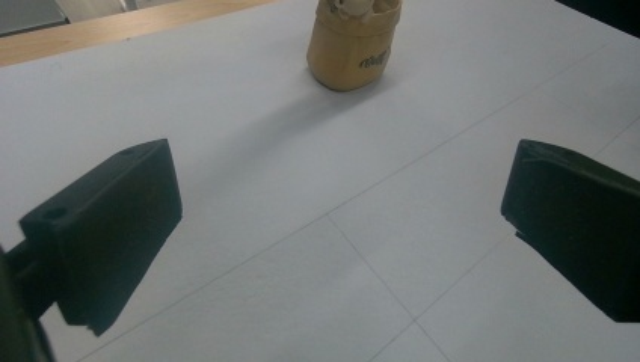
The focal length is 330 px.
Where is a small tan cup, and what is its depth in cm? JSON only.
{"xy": [349, 46], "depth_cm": 29.2}
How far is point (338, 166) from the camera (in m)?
0.27
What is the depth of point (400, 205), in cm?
25.6
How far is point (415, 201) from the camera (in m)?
0.26
